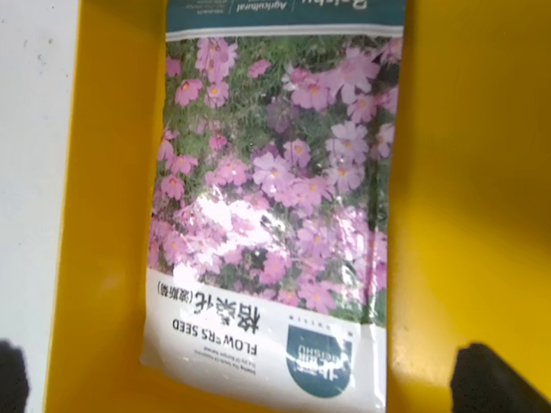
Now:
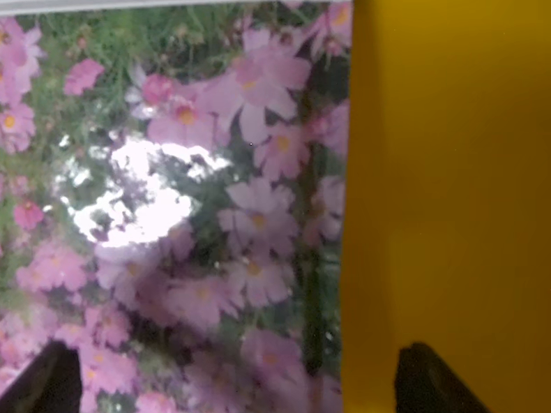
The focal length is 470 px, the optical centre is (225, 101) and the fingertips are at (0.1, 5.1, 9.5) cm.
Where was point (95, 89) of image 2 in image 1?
[264, 75]
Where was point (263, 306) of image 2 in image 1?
[346, 192]
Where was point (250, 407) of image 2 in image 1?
[334, 253]
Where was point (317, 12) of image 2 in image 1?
[384, 42]
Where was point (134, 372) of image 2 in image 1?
[267, 235]
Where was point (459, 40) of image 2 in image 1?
[458, 63]
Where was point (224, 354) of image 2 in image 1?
[322, 221]
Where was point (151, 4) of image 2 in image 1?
[298, 33]
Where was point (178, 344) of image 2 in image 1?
[295, 217]
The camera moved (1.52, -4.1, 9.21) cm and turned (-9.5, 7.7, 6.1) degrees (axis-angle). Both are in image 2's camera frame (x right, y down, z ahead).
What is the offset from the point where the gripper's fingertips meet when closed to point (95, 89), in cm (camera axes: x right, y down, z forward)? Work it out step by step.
In image 1: (264, 75)
Lens distortion: small
Without the rotation = (264, 75) rotated by (9.5, -7.7, -6.1) degrees = (194, -5)
Parallax in x = 194 - 95 = 99 px
Pixels from centre = 194 - 225 = -31 px
Depth = (focal length * move right - pixels from centre * move ahead) / parallax = (470 * 1.52 - (-31) * 9.21) / 99 = (714.4 - (-285.51)) / 99 = 999.91 / 99 = 10.1 cm
Right of the camera = (x - centre x) * depth / focal length = (95 - 225) * 10.1 / 470 = -2.8 cm
Down from the camera = (y - centre y) * depth / focal length = (89 - 101) * 10.1 / 470 = -0.3 cm
From the fingertips = (right, down, depth) - fingertips = (-2.8, -0.3, 10.1) - (0.1, 5.1, 9.5) = (-2.9, -5.4, 0.6) cm
Would the fingertips close on that exact spot? no
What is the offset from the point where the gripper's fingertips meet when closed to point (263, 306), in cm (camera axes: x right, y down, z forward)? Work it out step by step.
In image 1: (346, 192)
Lens distortion: small
Without the rotation = (346, 192) rotated by (9.5, -7.7, -6.1) degrees = (284, 102)
Parallax in y = 102 - 306 = -204 px
Pixels from centre = 102 - 101 = 1 px
Depth = (focal length * move down - pixels from centre * move ahead) / parallax = (470 * (-4.1) - 1 * 9.21) / (-204) = (-1927 - 9.21) / (-204) = -1936.21 / (-204) = 9.5 cm
Right of the camera ~ 0.8 cm
Down from the camera ~ 3.9 cm
From the fingertips = (right, down, depth) - fingertips = (0.8, 3.9, 9.5) - (0.1, 5.1, 9.5) = (0.7, -1.2, 0.0) cm
Would the fingertips close on that exact spot? maybe
